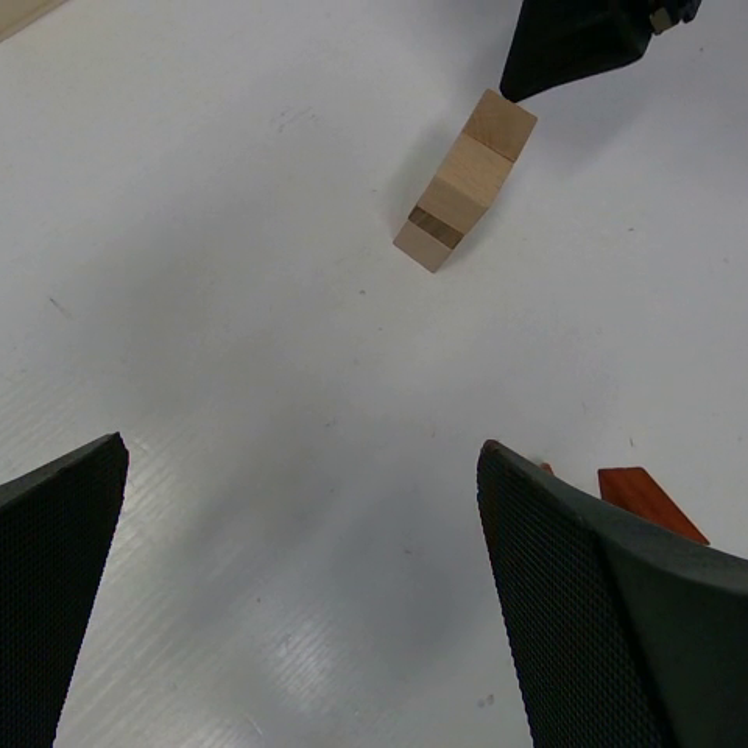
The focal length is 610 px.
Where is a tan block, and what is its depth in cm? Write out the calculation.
Pixel: (499, 123)
Edges: (476, 110), (525, 140)
Span in the image = sqrt((525 - 476)**2 + (140 - 110)**2) = 57 px
Actual span ~ 2.8 cm
Depth = focal length * actual span / span in the image = 610 * 2.8 / 57 = 30.0 cm
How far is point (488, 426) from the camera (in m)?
0.339
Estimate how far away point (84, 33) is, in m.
0.350
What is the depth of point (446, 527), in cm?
32.2
